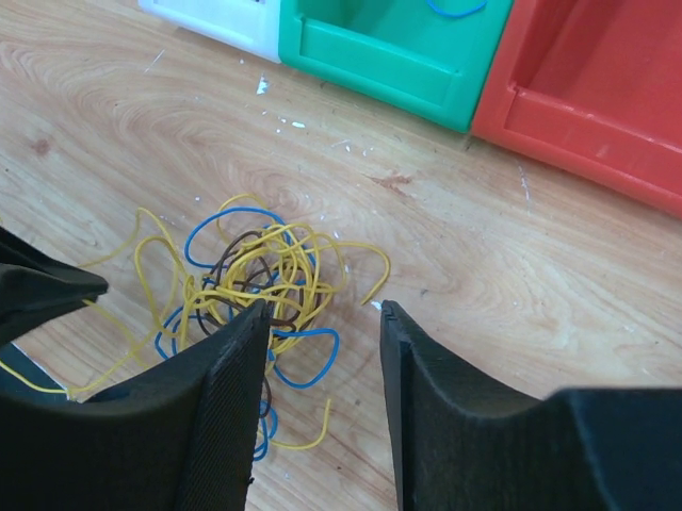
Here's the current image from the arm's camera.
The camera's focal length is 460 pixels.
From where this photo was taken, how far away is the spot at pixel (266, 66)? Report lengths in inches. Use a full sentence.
From the look of it, the spot at pixel (266, 66) is 12.1 inches from the camera.
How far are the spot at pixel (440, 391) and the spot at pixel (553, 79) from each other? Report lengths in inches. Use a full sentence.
As the crow flies, the spot at pixel (440, 391) to the spot at pixel (553, 79) is 9.4 inches.
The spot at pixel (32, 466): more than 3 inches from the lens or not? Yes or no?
No
